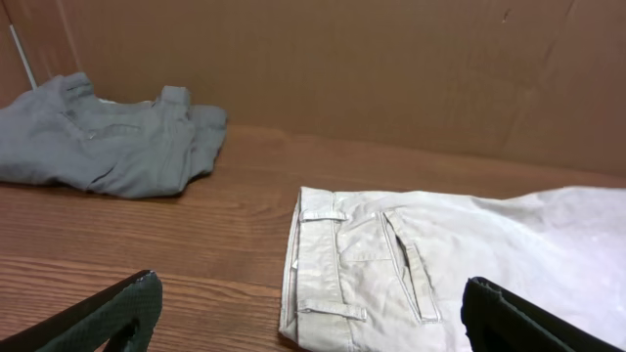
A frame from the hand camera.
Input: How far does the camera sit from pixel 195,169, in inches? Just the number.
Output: 16.6
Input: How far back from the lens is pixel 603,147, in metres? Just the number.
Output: 0.619
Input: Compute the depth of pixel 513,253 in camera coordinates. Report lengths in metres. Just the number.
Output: 0.356
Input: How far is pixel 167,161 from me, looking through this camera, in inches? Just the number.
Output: 15.7
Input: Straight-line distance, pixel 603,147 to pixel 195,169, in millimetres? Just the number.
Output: 758
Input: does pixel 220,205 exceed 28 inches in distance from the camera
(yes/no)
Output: no
